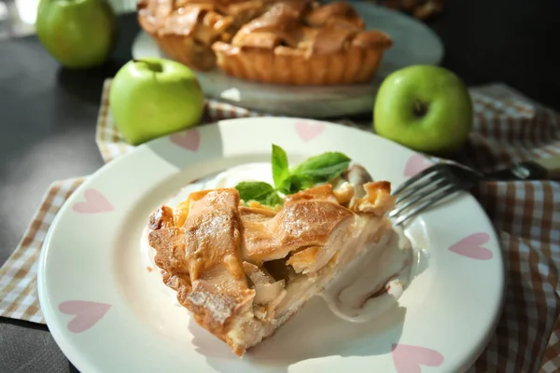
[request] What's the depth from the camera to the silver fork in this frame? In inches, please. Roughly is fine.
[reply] 19
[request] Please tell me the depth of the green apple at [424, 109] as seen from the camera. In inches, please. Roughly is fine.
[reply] 22
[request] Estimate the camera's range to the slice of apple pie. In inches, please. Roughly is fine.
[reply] 16
